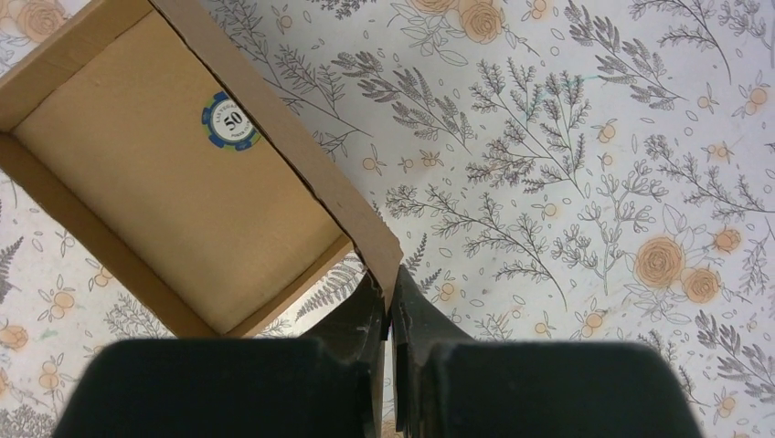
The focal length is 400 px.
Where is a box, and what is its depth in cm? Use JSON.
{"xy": [157, 148], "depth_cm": 25.6}
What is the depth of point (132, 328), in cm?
27.7
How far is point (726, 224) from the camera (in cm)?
29.7
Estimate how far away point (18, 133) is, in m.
0.248
